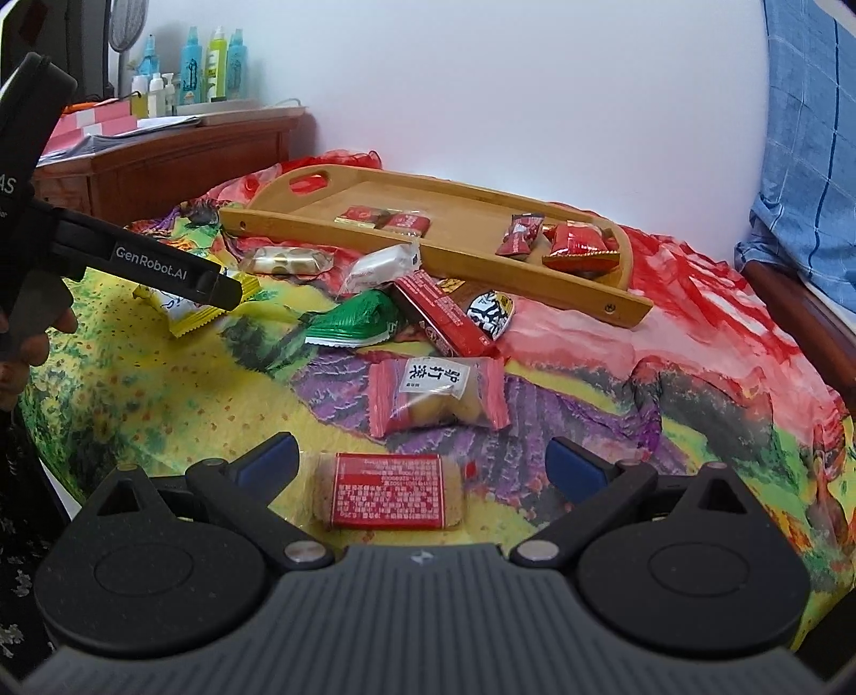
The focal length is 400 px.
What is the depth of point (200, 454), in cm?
16.3
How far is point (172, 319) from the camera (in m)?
0.21
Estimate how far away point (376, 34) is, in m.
0.63
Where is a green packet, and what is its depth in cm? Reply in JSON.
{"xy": [353, 321], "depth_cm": 22.1}
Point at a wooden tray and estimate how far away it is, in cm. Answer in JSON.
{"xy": [375, 236], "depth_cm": 29.7}
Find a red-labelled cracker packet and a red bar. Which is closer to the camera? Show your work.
Red-labelled cracker packet: at (388, 492), depth ≈ 15.7 cm
Red bar: at (444, 318), depth ≈ 22.5 cm
Depths: 15.7 < 22.5
Closer to the camera: red-labelled cracker packet
